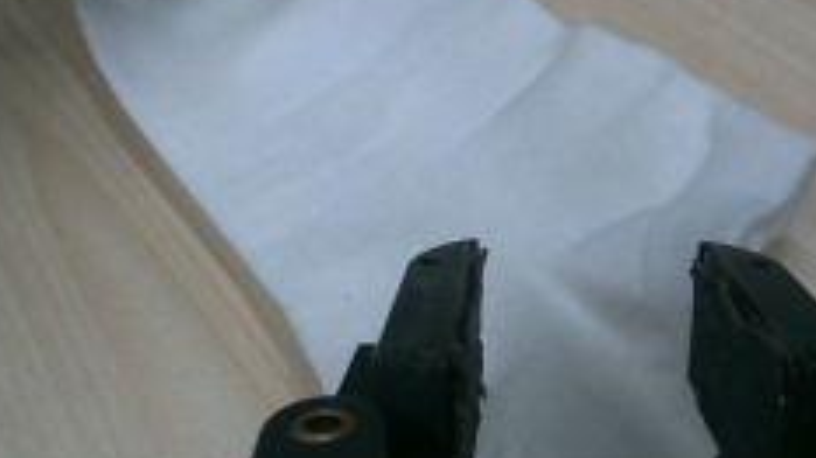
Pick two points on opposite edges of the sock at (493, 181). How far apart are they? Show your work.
Actual span ≈ 8.1 cm
Opposite edges: (288, 309), (681, 66)
Span in pixels = √((681 − 288)² + (309 − 66)²) = 462 px
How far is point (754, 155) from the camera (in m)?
0.118
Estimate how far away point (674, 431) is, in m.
0.099
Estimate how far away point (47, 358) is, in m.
0.141
